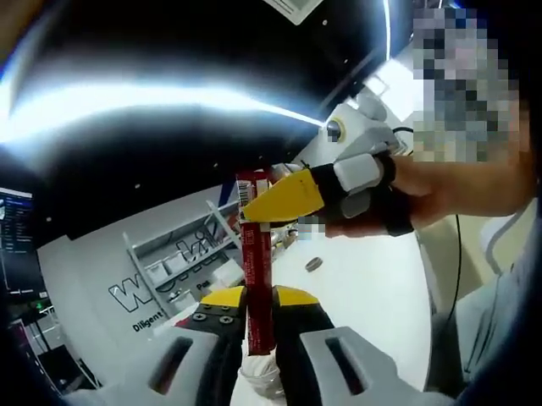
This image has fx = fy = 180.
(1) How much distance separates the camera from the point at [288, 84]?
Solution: about 2.83 meters
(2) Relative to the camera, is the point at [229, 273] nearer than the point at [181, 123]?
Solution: nope
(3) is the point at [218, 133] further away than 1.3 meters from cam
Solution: yep
